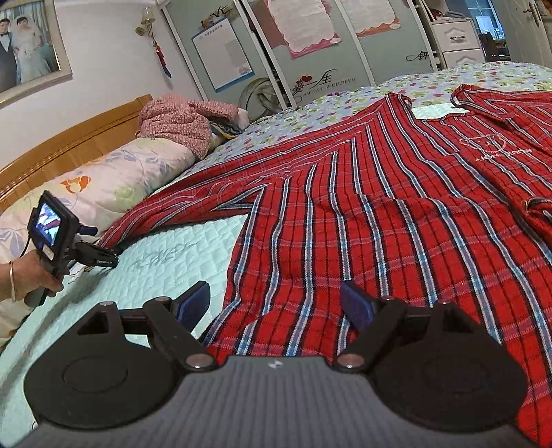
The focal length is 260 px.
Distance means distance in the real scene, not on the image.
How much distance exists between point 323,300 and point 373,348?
0.077 meters

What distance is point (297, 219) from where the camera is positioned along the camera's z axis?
0.209 meters

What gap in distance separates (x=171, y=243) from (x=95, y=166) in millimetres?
592

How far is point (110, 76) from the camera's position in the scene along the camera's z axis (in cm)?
119.7

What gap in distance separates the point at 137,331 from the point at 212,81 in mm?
2342

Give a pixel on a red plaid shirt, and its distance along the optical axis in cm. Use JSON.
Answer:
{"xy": [397, 193], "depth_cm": 18.7}

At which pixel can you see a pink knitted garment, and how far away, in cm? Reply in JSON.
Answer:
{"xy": [179, 120], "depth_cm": 92.3}

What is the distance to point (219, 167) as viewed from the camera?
1.334ft

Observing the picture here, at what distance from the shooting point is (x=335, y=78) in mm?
1663

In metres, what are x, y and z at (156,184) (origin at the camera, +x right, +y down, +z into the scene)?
(-0.392, -0.133, 0.753)

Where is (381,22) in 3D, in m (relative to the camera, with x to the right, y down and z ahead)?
(0.745, -1.466, 1.289)

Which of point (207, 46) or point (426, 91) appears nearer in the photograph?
point (426, 91)

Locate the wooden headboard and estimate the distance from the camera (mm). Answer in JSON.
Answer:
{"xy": [69, 144], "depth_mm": 899}

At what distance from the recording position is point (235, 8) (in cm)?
148.9

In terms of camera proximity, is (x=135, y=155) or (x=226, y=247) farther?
(x=135, y=155)

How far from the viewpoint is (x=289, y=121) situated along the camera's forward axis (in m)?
0.852

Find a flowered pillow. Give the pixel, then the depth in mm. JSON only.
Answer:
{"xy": [114, 182], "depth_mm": 620}

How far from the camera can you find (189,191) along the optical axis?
405 millimetres

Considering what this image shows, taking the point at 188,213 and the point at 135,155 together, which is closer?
the point at 188,213

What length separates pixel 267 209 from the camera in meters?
0.227

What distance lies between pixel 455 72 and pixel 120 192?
46.55 inches
